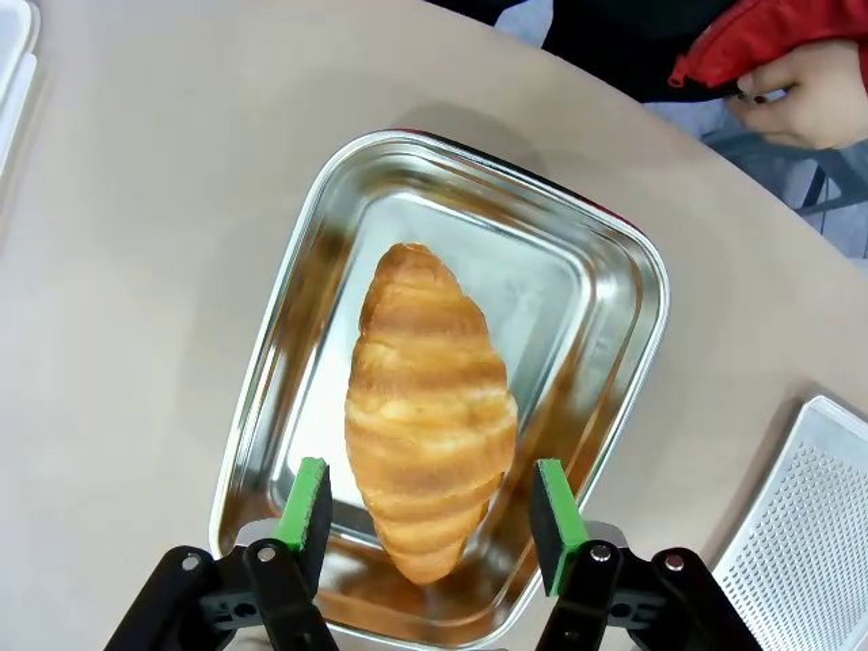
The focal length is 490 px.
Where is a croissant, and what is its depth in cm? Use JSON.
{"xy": [427, 407], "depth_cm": 17.1}
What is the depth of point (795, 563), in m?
0.254
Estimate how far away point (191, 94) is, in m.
0.185
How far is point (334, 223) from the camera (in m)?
0.174
